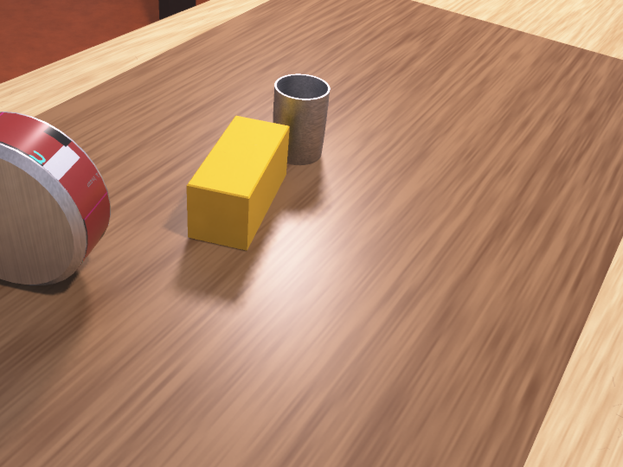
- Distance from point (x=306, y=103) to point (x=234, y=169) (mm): 77
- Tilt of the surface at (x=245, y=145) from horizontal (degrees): 0
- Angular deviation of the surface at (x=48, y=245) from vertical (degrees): 0
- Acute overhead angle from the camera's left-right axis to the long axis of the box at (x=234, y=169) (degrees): 76
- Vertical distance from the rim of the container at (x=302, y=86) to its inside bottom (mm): 41
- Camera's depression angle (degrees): 38
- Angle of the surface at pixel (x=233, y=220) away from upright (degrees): 0
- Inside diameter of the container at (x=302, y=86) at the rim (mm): 33
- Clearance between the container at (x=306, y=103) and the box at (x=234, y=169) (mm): 13
